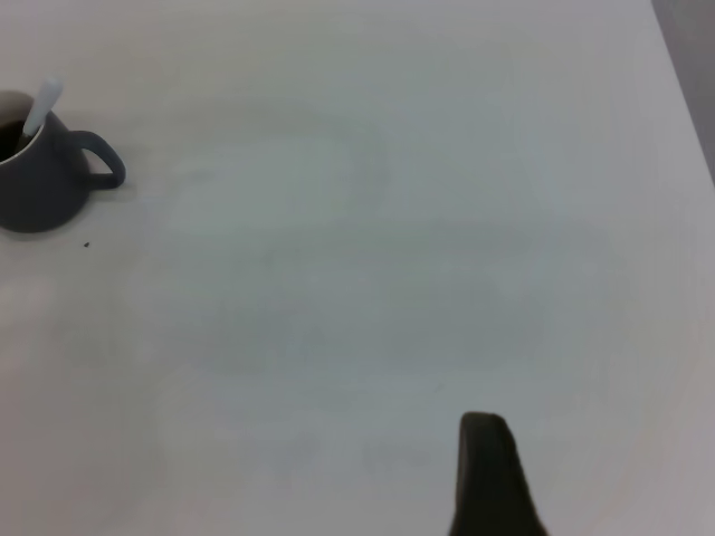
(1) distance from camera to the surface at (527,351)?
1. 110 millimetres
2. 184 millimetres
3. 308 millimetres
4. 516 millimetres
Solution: 4
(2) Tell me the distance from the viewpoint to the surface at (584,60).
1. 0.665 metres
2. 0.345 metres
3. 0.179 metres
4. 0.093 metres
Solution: 1
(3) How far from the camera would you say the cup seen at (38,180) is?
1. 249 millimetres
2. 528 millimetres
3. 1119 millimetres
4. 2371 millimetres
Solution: 2
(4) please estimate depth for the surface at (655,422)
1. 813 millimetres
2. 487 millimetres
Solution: 2
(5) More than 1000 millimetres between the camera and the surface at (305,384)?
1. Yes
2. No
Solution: 2
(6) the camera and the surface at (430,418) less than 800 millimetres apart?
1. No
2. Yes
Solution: 2
